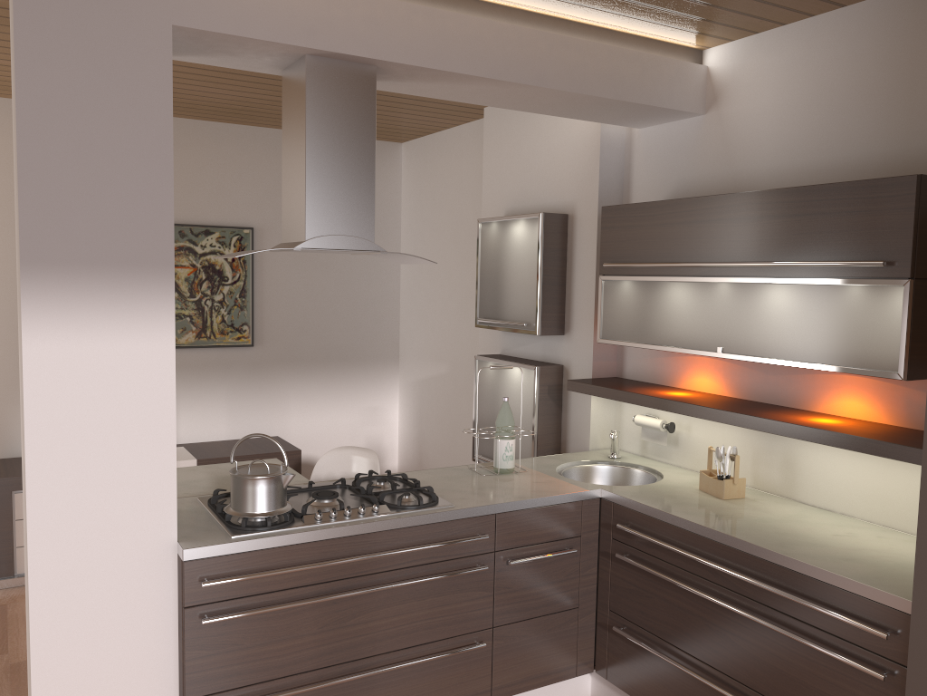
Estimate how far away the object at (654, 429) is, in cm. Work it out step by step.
Opposite edges: (633, 422), (670, 433)
Actual span ≈ 17.3 cm
Span in the image = √((670 − 633)² + (433 − 422)²) = 39 px
Focal length ≈ 800 px
Depth = focal length × actual span / span in the image = 800 × 17.3 / 39 = 354.9 cm
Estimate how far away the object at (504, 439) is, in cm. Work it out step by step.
Opposite edges: (505, 396), (504, 472)
Actual span ≈ 32.1 cm
Span in the image = √((505 − 504)² + (472 − 396)²) = 76 px
Depth = focal length × actual span / span in the image = 800 × 32.1 / 76 = 337.9 cm
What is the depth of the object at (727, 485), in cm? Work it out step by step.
Opposite edges: (713, 447), (713, 496)
Actual span ≈ 19.3 cm
Span in the image = 496 − 447 = 49 px
Depth = focal length × actual span / span in the image = 800 × 19.3 / 49 = 315.1 cm
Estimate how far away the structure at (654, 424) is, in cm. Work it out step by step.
Opposite edges: (632, 417), (675, 428)
Actual span ≈ 19.9 cm
Span in the image = √((675 − 632)² + (428 − 417)²) = 44 px
Depth = focal length × actual span / span in the image = 800 × 19.9 / 44 = 361.8 cm
